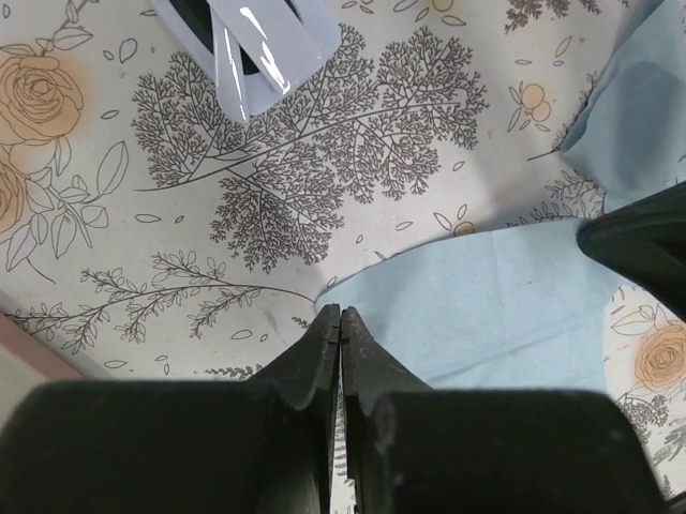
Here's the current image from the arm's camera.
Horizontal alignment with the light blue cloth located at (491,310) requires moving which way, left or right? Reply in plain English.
Right, I think.
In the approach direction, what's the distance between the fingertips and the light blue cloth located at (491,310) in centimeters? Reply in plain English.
About 2.6 centimeters.
